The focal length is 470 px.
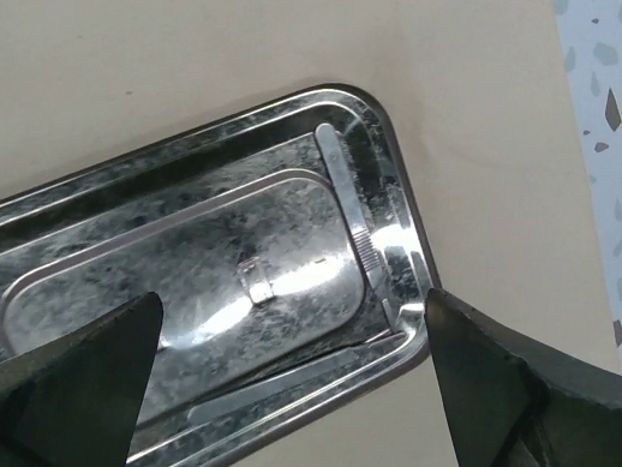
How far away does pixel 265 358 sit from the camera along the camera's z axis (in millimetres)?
250

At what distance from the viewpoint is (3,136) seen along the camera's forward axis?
0.20 meters

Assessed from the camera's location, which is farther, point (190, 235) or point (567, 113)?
point (567, 113)

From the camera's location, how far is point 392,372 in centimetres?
27.1

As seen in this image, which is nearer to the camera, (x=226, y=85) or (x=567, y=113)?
(x=226, y=85)

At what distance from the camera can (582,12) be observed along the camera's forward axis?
10.64 inches

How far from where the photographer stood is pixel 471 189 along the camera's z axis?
0.27 metres

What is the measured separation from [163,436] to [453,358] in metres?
0.18

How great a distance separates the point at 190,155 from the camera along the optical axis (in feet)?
0.73

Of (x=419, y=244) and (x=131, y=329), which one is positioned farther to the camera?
(x=419, y=244)

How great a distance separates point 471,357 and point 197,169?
6.28 inches

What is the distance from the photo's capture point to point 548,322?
30.0cm

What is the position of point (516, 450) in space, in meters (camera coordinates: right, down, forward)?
(0.037, 0.039, 0.084)

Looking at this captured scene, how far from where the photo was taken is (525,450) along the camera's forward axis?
0.08 m

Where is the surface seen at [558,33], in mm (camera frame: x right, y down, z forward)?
(147, -119, 268)

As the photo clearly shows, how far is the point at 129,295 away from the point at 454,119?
0.19m

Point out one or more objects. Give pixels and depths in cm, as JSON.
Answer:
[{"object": "tray", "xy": [372, 133], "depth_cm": 24.2}, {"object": "wrap sheet", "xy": [229, 12], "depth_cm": 21.5}]

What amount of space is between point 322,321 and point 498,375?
16.8 cm
